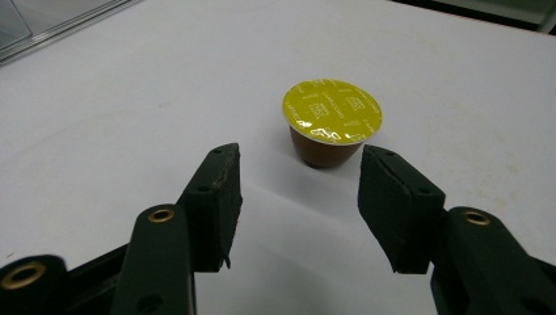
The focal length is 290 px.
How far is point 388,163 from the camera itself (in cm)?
8.4

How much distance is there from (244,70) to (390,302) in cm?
19.2

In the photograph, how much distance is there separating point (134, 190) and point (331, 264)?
0.367 ft

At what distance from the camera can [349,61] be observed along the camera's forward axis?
25.4 centimetres

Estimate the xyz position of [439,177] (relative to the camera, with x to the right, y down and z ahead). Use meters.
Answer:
(0.099, 0.013, 0.174)

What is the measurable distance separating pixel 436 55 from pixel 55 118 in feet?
1.038

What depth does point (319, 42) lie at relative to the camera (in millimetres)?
271

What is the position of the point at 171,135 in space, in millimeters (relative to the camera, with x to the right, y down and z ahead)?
(-69, -14, 185)

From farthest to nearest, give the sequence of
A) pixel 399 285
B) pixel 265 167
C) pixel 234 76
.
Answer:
pixel 234 76
pixel 265 167
pixel 399 285

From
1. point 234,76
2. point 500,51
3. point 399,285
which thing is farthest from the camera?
point 500,51

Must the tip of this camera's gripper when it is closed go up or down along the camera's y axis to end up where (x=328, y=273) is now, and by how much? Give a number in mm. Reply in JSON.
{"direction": "down", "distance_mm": 48}

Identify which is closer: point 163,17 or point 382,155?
point 382,155

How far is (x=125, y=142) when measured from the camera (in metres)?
0.179

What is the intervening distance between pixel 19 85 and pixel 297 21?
246 millimetres

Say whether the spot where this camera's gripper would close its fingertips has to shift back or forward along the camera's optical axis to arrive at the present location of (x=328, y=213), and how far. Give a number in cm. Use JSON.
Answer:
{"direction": "forward", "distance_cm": 4.2}

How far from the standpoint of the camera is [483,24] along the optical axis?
319 millimetres

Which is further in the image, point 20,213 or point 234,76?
point 234,76

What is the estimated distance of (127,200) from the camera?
0.502ft

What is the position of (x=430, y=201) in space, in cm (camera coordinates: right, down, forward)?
(3.7, 1.1, 6.8)

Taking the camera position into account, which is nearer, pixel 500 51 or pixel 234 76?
pixel 234 76

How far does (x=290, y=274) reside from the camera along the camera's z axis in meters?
0.133

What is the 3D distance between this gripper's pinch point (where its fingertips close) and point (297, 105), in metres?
0.051

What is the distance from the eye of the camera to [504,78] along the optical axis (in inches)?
9.80

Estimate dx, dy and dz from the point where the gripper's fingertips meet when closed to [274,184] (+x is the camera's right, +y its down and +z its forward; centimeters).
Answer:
(-1.0, 0.9, 5.2)

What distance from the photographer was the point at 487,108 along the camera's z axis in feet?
0.723
